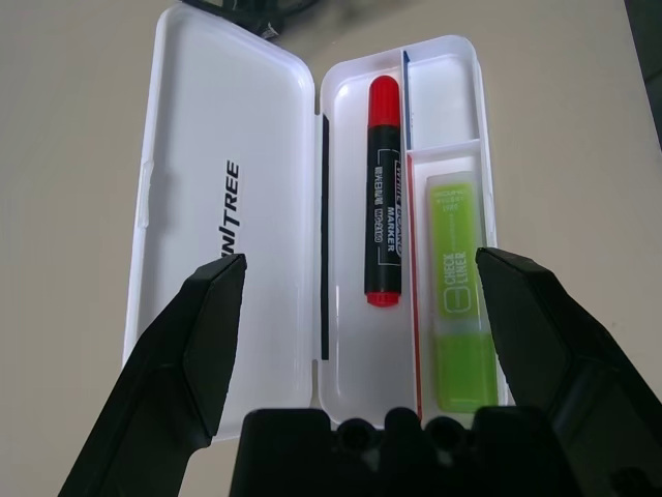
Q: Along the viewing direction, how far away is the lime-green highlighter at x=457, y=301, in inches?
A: 7.3
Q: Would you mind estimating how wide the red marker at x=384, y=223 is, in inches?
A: 0.7
